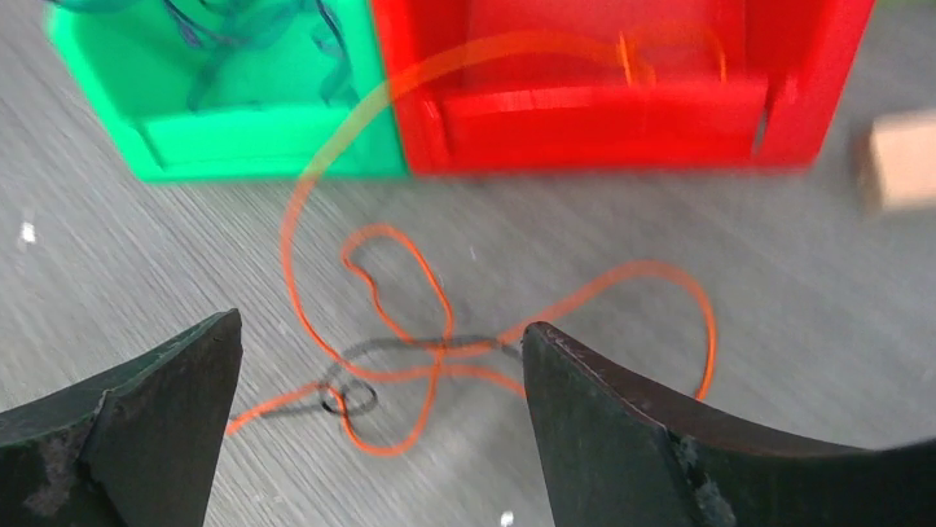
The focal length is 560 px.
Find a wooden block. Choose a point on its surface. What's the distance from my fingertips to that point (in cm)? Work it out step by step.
Where the fingertips would meet: pixel (378, 329), depth ≈ 14.9 cm
Wooden block: pixel (900, 159), depth ≈ 16.1 cm
Forward = object depth − fingertip depth = 16.1 − 14.9 = 1.2 cm
Right of the fingertips ≈ 15.1 cm
Down from the fingertips ≈ -4.8 cm
Straight-line distance = √(forward² + right² + down²) = √(1.2² + 15.1² + (-4.8)²) = 15.9 cm
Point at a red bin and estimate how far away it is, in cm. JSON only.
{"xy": [701, 83], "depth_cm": 15.4}
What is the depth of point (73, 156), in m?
0.295
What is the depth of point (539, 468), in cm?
19.6
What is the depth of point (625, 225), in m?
0.198
